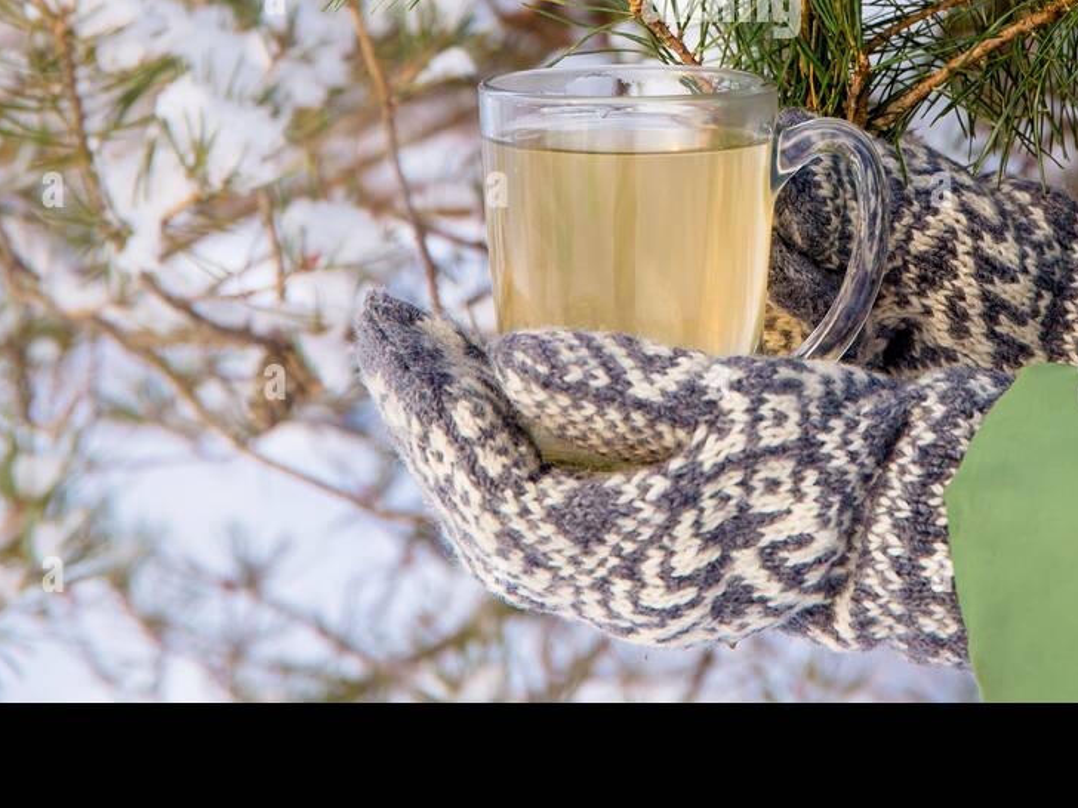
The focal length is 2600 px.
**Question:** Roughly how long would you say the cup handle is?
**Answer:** 7 centimetres

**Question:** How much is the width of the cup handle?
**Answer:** 3 centimetres

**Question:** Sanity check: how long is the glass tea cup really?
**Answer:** 12 centimetres

